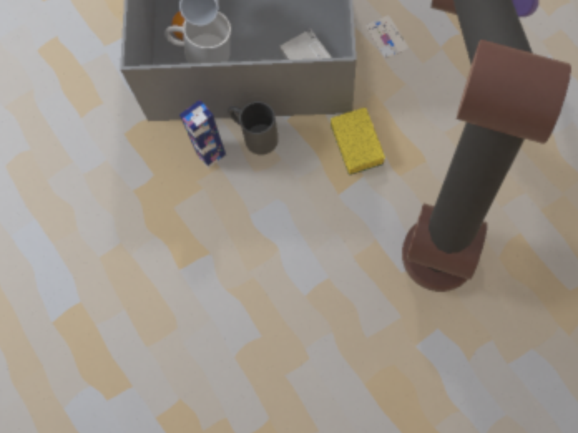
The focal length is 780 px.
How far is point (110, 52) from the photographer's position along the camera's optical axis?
5.148 feet

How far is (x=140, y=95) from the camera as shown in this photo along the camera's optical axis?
1408 mm

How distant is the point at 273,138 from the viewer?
56.81 inches

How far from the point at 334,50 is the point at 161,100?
36.5 cm

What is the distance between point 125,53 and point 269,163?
34.1 cm

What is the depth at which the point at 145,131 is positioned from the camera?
4.971ft

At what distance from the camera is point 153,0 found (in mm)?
1576

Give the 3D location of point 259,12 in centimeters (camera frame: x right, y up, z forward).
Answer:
(-6.0, 42.0, 157.7)

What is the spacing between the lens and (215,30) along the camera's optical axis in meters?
1.51

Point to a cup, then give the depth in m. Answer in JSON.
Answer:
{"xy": [200, 2], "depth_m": 1.460}

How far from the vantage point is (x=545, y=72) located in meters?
0.90

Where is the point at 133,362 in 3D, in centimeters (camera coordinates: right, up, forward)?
(-27.1, -25.4, 139.0)

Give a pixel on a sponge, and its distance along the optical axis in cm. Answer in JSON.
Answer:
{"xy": [357, 141], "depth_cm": 144.9}

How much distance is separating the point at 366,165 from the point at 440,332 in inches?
12.98

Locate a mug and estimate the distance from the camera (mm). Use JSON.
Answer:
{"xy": [205, 38], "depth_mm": 1520}

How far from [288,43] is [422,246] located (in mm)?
512

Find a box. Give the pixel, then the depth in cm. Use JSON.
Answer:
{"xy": [203, 133], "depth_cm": 134.7}

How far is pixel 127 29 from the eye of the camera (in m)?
1.34
